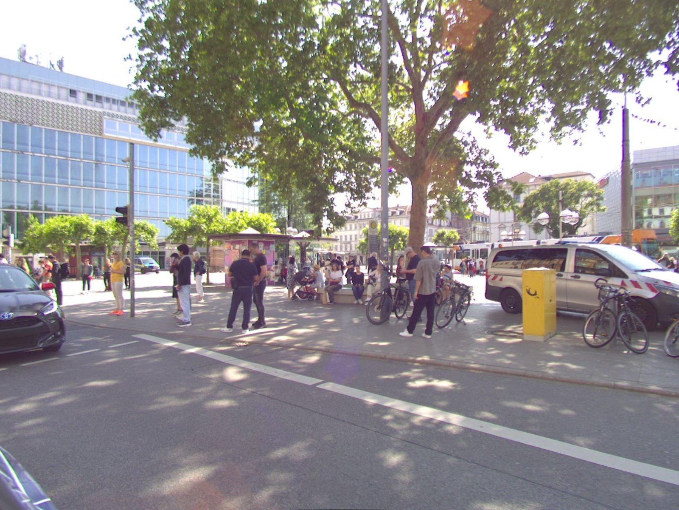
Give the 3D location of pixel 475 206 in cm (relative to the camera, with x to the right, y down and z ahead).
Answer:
(487, -169, 1508)

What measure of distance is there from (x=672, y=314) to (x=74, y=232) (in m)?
41.3

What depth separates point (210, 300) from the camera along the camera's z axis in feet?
52.4

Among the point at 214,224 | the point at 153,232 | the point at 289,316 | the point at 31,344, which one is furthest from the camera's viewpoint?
the point at 153,232

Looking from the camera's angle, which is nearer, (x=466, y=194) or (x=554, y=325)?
(x=554, y=325)

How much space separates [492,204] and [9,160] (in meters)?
72.3

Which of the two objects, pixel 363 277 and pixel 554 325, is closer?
pixel 554 325

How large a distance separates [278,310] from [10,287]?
635 centimetres

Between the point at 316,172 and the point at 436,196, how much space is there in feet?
20.8

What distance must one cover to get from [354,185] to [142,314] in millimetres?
9194

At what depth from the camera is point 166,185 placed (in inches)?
2991

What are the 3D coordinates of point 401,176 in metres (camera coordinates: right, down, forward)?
(3.26, -3.96, 22.01)

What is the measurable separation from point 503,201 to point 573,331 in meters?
6.15

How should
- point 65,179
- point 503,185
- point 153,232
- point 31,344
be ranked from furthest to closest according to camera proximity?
point 65,179
point 153,232
point 503,185
point 31,344

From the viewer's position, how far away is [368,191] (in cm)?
1682

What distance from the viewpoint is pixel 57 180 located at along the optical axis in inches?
2568

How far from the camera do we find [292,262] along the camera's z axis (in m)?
16.0

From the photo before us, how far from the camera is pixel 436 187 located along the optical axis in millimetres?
17920

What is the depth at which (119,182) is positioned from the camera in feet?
234

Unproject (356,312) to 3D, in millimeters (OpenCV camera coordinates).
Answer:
(486, 1565, 11976)

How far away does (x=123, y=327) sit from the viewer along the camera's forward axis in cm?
949

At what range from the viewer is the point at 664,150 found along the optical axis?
168ft

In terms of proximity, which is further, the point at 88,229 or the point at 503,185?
the point at 88,229
